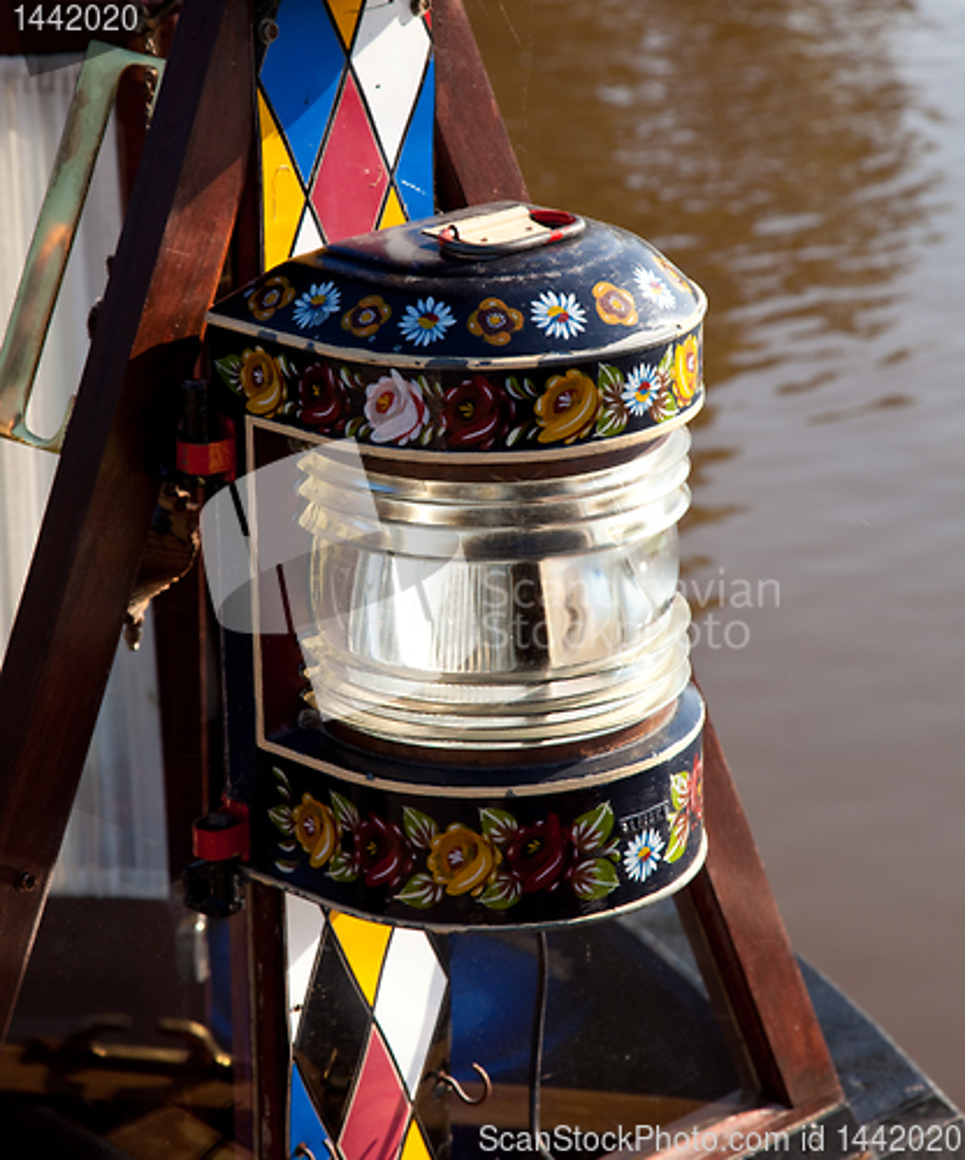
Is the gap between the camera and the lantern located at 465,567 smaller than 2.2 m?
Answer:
yes
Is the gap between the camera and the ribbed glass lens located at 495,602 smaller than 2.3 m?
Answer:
yes
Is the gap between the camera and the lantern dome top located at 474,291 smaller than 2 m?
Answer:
yes
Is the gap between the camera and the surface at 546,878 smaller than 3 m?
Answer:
yes
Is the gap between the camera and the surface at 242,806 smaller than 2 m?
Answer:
yes
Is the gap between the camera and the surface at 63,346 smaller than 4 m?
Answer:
yes
